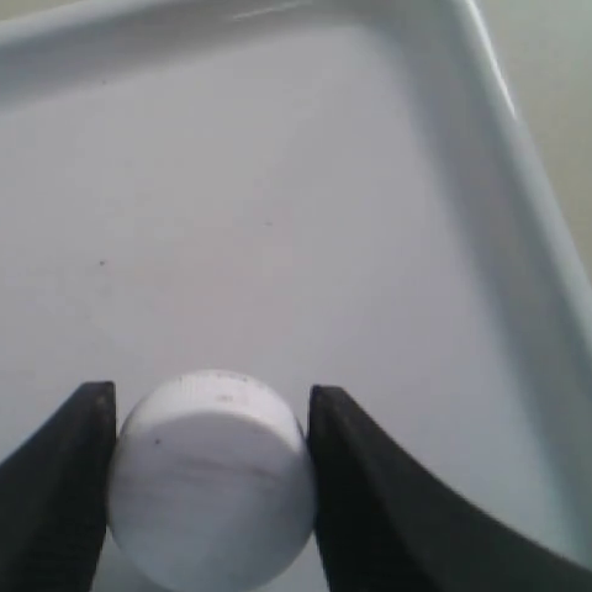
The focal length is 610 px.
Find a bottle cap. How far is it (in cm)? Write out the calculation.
Pixel: (211, 485)
Opposite edges: (109, 481), (312, 481)
Size in pixels = 312 - 109 = 203 px
Physical size ≈ 3.2 cm
Depth = focal length × physical size / size in pixels = 610 × 3.2 / 203 = 9.6 cm
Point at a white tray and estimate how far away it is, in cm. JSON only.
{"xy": [190, 185], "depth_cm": 15.7}
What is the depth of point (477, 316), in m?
0.149
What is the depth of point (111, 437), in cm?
10.9
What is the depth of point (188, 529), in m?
0.070
